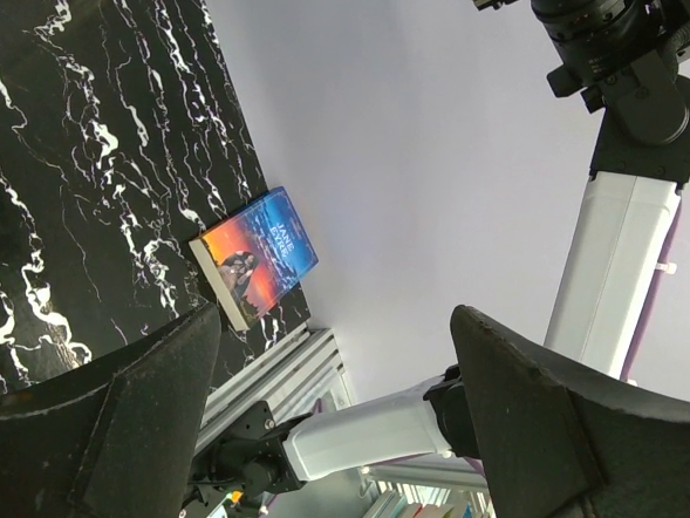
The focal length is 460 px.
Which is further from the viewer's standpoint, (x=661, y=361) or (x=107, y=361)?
(x=661, y=361)

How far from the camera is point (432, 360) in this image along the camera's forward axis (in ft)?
2.556

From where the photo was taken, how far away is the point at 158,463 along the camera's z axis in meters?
0.097

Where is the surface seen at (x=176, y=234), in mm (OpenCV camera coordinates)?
(-223, -32, 601)

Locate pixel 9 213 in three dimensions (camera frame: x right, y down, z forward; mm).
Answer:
(-328, -44, 441)

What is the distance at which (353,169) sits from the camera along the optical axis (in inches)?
28.54

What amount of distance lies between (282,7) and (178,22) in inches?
6.17

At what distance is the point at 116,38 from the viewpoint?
57.2 cm

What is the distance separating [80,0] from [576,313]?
0.635 meters

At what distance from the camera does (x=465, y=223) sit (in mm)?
675

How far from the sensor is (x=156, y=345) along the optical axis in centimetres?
10.4

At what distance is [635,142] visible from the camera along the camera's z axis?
0.298m

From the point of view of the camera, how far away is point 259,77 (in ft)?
2.437

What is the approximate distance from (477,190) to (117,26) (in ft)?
1.725

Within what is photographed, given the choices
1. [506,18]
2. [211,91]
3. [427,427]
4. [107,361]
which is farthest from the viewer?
[211,91]

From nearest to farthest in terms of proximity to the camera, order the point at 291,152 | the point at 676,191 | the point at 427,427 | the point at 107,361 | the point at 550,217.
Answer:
the point at 107,361, the point at 676,191, the point at 427,427, the point at 550,217, the point at 291,152

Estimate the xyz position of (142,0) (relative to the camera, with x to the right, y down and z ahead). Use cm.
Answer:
(-27.8, -35.4, 61.6)

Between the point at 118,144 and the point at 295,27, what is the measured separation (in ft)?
1.063

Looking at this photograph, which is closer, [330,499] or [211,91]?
[211,91]

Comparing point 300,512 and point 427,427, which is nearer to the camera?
point 427,427

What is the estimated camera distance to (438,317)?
2.453 feet

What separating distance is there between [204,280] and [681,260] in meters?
0.614

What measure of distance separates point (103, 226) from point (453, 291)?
0.498 m
